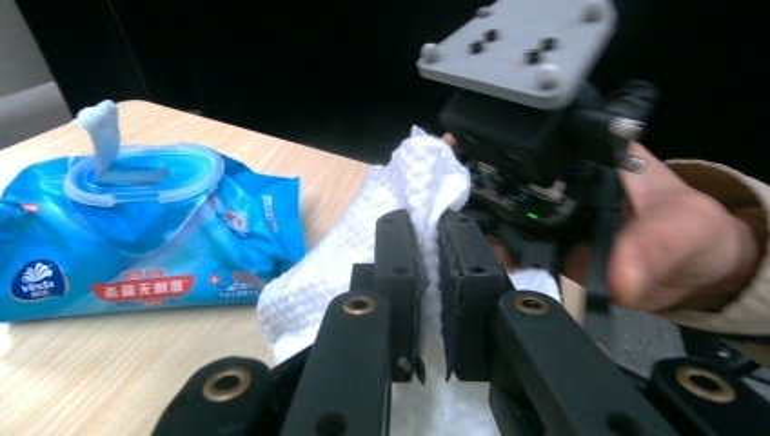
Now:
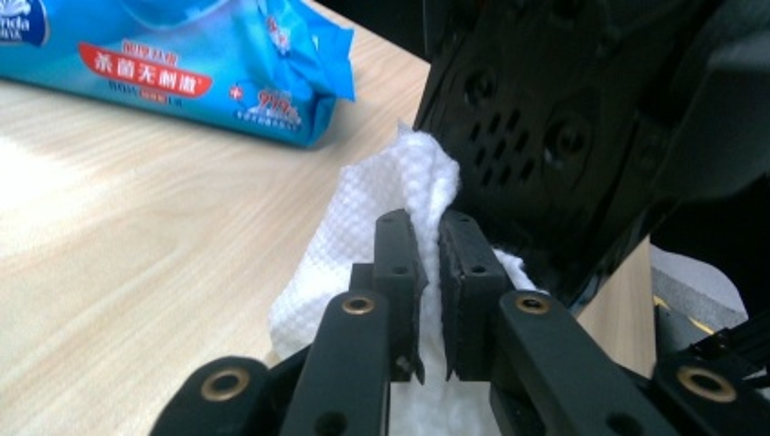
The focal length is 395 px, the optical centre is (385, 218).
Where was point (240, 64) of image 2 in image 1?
[212, 257]
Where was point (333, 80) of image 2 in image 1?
[287, 246]
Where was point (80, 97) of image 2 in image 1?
[98, 314]
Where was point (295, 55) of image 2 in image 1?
[253, 235]
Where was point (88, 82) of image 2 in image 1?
[102, 306]
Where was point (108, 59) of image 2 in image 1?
[113, 288]
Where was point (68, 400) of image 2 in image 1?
out of view
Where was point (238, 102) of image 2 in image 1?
[218, 286]
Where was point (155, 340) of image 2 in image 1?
out of view
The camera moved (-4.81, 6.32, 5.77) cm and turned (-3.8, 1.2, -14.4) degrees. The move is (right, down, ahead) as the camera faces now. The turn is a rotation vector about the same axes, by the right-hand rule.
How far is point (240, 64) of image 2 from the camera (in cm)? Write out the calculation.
Match in image 1: (212, 257)
Lens distortion: small
Without the rotation = (212, 257) rotated by (3.8, -1.2, 14.4) degrees = (201, 186)
Parallax in y = 186 - 64 = 122 px
Pixels from centre = 186 - 218 = -32 px
Depth = (focal length * move down - pixels from centre * move ahead) / parallax = (395 * 6.32 - (-32) * 5.77) / 122 = (2496.4 - (-184.64)) / 122 = 2681.04 / 122 = 22.0 cm
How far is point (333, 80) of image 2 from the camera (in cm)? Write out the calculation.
Match in image 1: (287, 246)
Lens distortion: small
Without the rotation = (287, 246) rotated by (3.8, -1.2, 14.4) degrees = (278, 194)
Parallax in y = 194 - 80 = 114 px
Pixels from centre = 194 - 218 = -24 px
Depth = (focal length * move down - pixels from centre * move ahead) / parallax = (395 * 6.32 - (-24) * 5.77) / 114 = (2496.4 - (-138.48)) / 114 = 2634.88 / 114 = 23.1 cm
